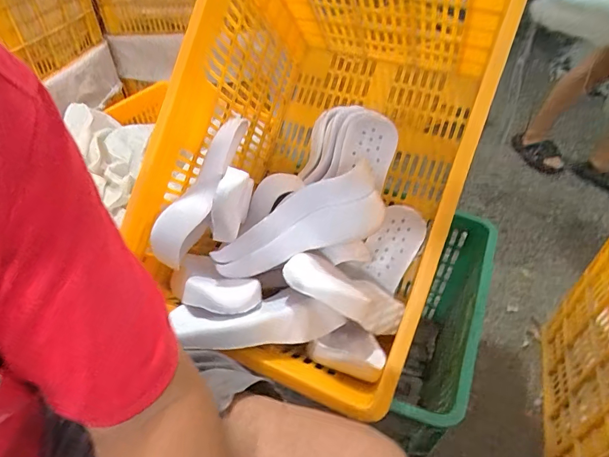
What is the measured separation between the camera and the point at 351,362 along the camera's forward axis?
57.1 cm

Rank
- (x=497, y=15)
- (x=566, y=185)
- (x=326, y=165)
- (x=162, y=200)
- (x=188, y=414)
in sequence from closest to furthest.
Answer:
(x=188, y=414)
(x=162, y=200)
(x=497, y=15)
(x=326, y=165)
(x=566, y=185)

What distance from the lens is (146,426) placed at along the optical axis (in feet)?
0.885

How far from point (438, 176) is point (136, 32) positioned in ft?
4.884

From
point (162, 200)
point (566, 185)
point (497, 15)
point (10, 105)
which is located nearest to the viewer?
point (10, 105)

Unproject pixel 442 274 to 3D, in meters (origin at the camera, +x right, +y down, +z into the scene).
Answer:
(0.378, 0.126, 1.090)

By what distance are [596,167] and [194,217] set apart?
7.396 feet

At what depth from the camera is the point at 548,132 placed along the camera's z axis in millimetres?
2222

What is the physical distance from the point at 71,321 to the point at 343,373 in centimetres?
44.2

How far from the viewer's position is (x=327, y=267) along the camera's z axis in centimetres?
67.9

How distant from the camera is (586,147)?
2313 millimetres

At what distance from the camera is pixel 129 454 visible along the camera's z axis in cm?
26.8

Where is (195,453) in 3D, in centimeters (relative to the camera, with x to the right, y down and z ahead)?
(-7.3, 15.1, 26.6)

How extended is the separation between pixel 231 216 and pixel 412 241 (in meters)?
0.406

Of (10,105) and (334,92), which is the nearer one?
(10,105)

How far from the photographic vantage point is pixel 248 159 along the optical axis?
0.953 m

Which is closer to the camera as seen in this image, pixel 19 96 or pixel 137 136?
pixel 19 96

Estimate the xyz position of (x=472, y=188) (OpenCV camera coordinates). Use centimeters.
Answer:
(76.6, -18.4, 180.7)

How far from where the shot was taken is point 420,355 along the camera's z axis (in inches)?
43.49

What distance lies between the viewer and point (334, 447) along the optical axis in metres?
0.307

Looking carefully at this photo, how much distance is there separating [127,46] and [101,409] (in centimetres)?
185.9

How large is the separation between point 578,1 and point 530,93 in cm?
74.6
